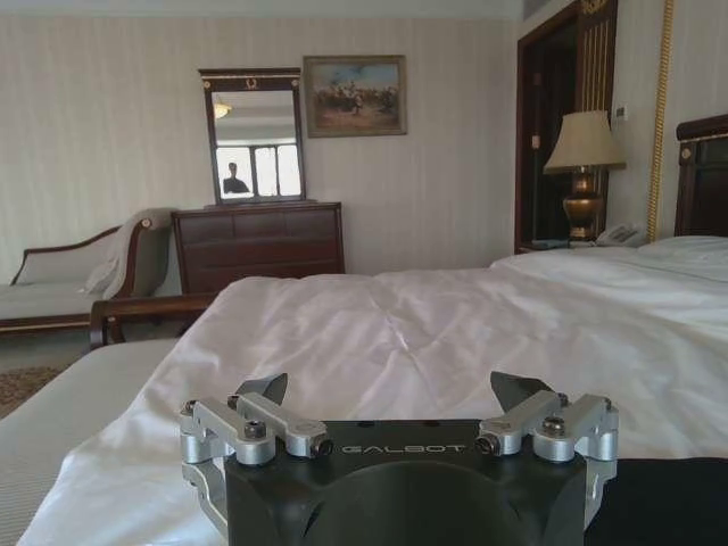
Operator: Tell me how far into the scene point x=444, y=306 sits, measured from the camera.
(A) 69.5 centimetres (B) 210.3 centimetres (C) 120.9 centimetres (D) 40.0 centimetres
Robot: C
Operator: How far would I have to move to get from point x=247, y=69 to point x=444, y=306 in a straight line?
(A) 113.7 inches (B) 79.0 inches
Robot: A
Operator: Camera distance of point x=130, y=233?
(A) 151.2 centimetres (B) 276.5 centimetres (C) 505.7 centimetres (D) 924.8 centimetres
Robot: B
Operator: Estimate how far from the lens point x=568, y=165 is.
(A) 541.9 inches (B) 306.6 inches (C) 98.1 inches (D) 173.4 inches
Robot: C
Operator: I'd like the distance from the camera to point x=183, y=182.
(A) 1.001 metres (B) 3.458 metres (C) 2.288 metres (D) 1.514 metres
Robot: B
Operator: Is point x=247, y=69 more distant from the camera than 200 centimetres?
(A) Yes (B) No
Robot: A
